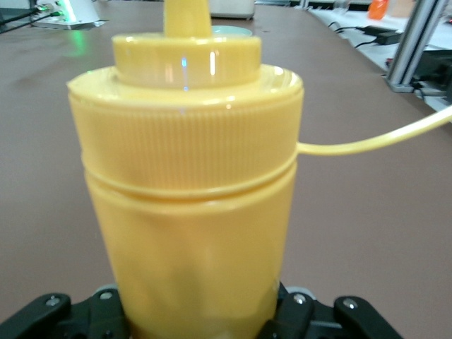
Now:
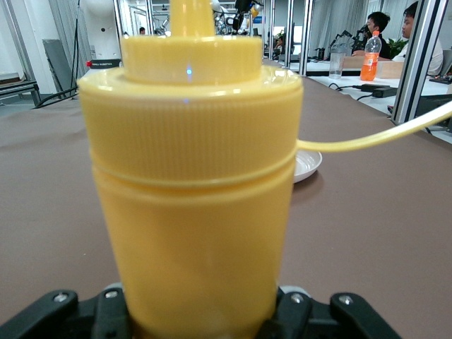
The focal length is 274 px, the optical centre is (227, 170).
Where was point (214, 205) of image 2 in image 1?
moved
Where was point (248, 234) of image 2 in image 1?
moved
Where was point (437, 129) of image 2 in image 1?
[432, 94]
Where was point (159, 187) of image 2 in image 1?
moved
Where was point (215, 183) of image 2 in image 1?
moved
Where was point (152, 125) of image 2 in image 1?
moved
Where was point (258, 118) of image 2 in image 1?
moved
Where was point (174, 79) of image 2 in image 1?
moved
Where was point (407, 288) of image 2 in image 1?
hidden
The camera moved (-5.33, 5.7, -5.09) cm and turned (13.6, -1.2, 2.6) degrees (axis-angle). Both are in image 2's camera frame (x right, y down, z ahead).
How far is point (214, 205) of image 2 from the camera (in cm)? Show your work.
Match in image 1: it moved, so can't triangulate
Depth by eye ≈ 6.9 cm
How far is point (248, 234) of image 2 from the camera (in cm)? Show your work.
Match in image 1: it moved, so can't triangulate
Depth by eye ≈ 7.9 cm
